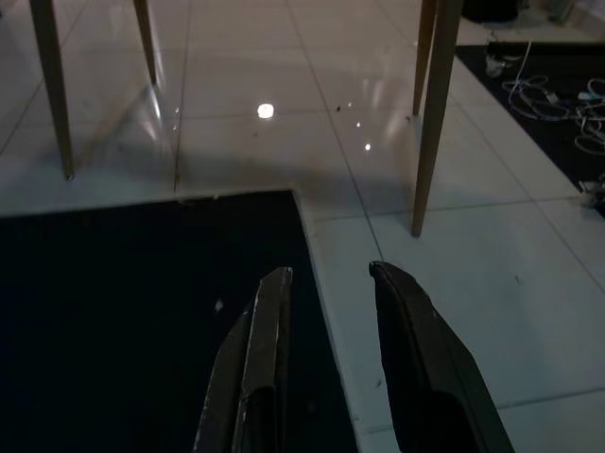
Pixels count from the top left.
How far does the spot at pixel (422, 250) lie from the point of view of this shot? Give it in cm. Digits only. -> 103
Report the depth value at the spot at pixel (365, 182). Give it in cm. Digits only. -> 119
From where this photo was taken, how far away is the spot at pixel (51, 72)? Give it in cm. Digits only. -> 91
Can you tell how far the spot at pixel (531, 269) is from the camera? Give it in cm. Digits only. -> 100
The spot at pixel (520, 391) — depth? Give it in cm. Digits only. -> 81
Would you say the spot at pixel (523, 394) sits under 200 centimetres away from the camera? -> Yes
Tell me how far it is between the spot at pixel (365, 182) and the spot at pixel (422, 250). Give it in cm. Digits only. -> 29
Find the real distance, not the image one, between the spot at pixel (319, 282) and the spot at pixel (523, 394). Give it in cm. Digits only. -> 49
